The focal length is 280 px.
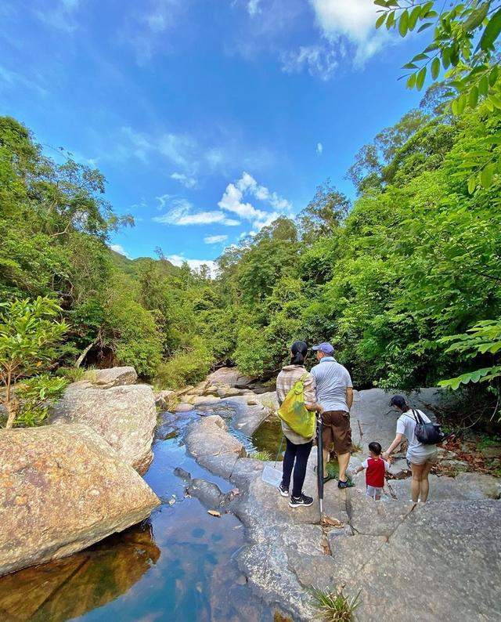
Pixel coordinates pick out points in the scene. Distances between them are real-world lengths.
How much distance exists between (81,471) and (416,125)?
31.8 m

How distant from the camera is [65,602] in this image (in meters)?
2.73

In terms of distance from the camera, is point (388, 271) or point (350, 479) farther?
point (388, 271)

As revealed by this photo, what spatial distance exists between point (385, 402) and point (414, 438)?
4347 millimetres

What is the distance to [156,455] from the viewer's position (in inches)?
255

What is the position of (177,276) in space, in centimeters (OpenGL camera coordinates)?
(-907, 422, -3475)

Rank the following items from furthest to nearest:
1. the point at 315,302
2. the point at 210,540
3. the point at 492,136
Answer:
the point at 315,302 → the point at 210,540 → the point at 492,136

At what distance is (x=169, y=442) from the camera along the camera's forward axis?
7.36 meters

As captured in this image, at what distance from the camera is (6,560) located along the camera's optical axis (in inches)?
112

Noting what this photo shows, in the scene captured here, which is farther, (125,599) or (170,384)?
(170,384)

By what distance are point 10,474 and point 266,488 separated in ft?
10.8

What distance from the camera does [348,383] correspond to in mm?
4230

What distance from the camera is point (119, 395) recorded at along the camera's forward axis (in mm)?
6184

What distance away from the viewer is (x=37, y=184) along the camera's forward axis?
13234 millimetres

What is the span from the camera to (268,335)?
16125 mm

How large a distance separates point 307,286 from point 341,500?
15991mm

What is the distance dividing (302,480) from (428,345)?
9.39 ft

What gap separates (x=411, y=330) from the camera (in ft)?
19.7

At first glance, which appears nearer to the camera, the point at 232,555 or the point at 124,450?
the point at 232,555

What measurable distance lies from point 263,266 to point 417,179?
1458 cm

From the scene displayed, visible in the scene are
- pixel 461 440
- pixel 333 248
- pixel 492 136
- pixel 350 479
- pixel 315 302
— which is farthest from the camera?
pixel 333 248

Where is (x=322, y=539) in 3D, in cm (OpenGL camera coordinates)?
(83, -262, -322)

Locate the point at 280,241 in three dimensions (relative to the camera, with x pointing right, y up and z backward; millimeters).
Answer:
(2688, 6179, -25000)
